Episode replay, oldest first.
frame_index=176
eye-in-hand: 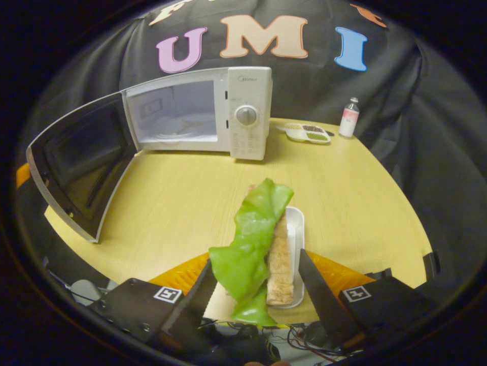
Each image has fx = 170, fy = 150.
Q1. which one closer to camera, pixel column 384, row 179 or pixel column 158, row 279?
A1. pixel column 158, row 279

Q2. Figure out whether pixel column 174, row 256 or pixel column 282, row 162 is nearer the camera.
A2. pixel column 174, row 256

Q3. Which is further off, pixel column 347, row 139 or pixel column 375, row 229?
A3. pixel column 347, row 139

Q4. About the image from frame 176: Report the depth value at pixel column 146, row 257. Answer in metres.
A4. 0.212

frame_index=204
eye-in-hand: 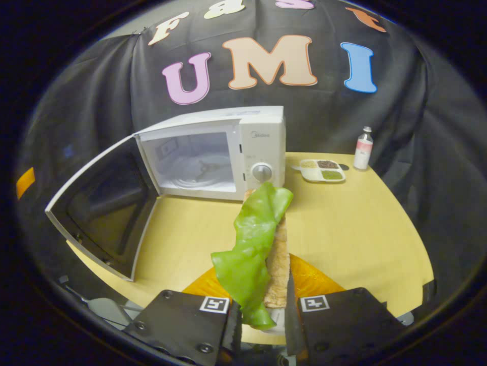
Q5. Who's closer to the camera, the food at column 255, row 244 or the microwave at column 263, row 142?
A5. food

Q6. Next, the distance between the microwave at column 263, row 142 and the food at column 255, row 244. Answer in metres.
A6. 0.260

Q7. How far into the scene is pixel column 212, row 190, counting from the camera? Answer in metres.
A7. 0.452

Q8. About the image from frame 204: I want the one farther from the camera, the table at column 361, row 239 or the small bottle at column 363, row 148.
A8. small bottle

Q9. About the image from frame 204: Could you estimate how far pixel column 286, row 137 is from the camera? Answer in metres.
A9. 0.707

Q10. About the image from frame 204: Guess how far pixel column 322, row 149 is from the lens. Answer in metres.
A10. 0.697

